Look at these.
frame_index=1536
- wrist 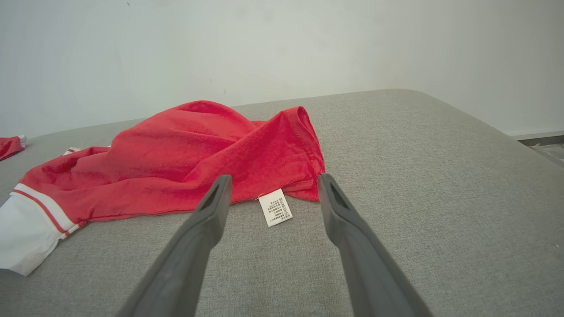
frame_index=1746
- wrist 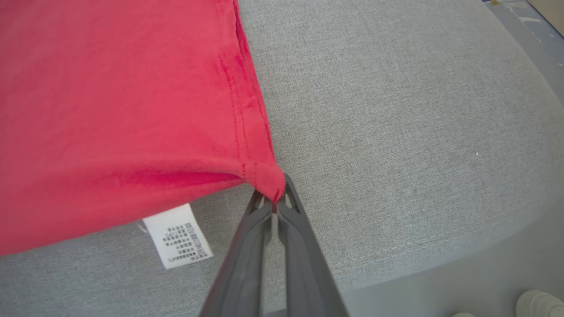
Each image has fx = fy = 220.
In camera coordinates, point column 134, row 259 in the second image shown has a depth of 14.4 cm.
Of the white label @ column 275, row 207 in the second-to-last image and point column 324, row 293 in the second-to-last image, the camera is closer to point column 324, row 293 in the second-to-last image.
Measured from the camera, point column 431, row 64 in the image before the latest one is 61.2 cm away.
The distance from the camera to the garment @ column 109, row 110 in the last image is 16.6 cm.
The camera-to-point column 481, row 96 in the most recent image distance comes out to 17.5 cm.
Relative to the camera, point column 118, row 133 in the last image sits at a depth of 16.1 cm.
